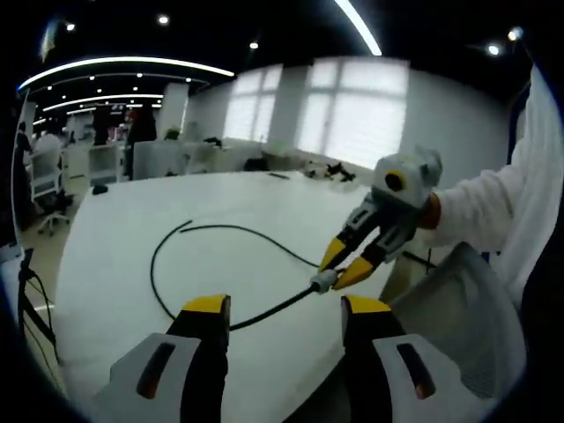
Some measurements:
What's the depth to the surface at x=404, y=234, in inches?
The camera is 7.3 inches from the surface at x=404, y=234.

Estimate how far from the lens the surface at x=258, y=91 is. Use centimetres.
It's roughly 311.8 centimetres from the lens.

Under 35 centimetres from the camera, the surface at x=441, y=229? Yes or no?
Yes

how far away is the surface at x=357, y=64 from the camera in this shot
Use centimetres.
Roughly 190.1 centimetres from the viewpoint.

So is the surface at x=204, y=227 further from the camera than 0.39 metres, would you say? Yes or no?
Yes

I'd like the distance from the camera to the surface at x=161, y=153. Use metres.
Somewhere near 1.169 metres.

